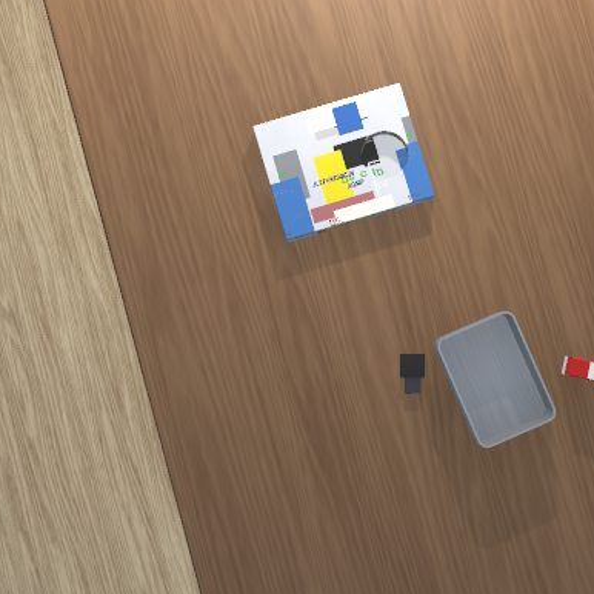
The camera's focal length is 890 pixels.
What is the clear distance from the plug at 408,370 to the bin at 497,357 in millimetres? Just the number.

9

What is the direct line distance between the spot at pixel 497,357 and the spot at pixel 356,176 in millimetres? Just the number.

176

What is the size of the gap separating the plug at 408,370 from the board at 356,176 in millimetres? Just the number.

107

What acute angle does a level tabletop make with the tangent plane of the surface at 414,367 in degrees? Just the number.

0

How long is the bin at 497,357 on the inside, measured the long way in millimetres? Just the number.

84

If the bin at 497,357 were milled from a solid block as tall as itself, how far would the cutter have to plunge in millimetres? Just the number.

30

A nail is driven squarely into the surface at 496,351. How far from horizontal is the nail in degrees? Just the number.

90

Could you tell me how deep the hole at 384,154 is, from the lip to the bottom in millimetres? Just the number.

12

